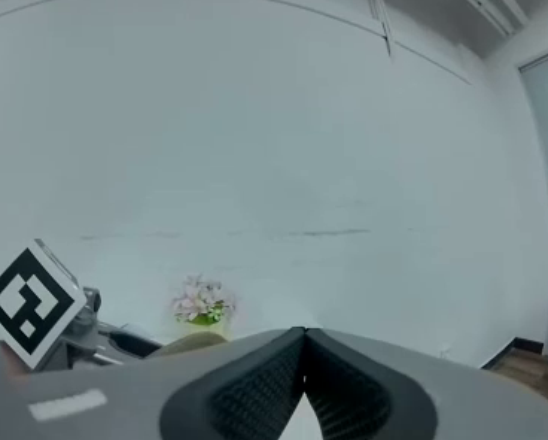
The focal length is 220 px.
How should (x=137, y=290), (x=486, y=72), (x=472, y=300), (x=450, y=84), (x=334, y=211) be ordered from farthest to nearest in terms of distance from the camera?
(x=486, y=72), (x=450, y=84), (x=472, y=300), (x=334, y=211), (x=137, y=290)

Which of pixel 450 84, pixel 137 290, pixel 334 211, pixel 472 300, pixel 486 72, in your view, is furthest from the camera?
pixel 486 72

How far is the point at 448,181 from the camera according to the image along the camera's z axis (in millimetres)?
923

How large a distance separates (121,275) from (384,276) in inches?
35.74

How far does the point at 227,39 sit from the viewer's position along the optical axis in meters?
0.741

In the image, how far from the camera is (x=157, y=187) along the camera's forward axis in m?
0.659

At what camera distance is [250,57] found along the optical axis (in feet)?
2.479

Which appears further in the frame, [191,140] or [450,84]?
[450,84]

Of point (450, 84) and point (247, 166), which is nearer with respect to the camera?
point (247, 166)

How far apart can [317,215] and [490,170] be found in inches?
50.39

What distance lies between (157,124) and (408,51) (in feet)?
4.328

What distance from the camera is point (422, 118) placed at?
91.8cm

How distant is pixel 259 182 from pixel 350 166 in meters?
0.352

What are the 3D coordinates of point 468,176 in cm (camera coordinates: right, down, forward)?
(106.5, -25.0, 96.6)

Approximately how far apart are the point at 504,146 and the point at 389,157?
1.256 m

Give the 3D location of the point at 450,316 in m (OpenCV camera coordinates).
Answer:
(0.862, 0.486, 0.859)

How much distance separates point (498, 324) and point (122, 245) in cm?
200.1

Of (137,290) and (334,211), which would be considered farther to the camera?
(334,211)

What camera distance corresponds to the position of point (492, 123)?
110.1 centimetres

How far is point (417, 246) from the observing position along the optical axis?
0.842 meters

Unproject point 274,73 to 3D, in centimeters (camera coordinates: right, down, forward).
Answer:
(-0.9, -55.1, 77.1)

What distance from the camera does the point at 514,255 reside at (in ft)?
3.425

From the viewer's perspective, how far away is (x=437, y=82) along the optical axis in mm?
986
